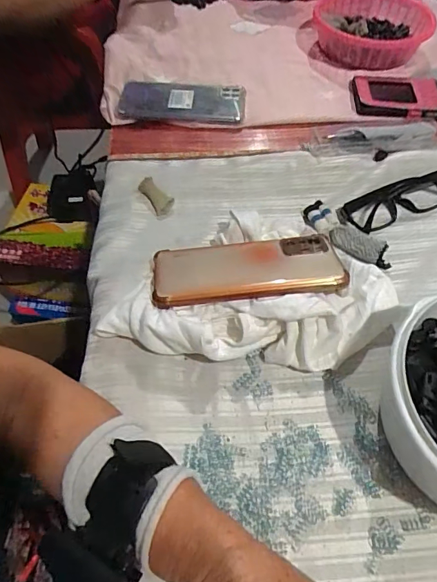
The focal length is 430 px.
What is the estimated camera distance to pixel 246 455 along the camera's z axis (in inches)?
12.41

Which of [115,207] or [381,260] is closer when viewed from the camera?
[381,260]

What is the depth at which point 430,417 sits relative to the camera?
0.27 m

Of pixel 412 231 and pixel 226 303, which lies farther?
pixel 412 231

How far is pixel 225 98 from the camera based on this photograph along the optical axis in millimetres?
562

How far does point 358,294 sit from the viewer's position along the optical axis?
362 mm

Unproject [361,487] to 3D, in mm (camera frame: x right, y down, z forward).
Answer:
(102, 140, 302)

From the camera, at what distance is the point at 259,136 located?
1.789 ft

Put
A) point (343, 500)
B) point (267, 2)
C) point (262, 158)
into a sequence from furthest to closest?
point (267, 2) → point (262, 158) → point (343, 500)

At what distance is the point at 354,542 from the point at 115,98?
57.4 cm

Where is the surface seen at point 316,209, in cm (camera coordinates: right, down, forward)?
(10.3, -8.6, 44.8)

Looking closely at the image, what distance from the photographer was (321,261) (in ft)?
1.19

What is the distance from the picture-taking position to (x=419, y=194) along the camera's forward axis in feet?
1.53

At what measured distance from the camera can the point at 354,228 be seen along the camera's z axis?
43.0 cm

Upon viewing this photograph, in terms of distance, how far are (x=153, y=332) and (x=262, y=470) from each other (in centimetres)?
13.0

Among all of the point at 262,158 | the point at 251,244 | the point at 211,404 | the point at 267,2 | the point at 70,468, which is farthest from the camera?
the point at 267,2

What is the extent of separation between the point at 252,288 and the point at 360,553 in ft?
0.66

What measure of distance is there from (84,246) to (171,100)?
32.8 cm

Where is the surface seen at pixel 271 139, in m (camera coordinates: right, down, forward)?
(0.067, -0.193, 0.542)

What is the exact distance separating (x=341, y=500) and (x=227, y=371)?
0.13 meters

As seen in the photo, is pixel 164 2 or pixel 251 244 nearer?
pixel 251 244

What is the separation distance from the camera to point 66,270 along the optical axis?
2.492ft

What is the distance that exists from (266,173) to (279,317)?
0.21 metres
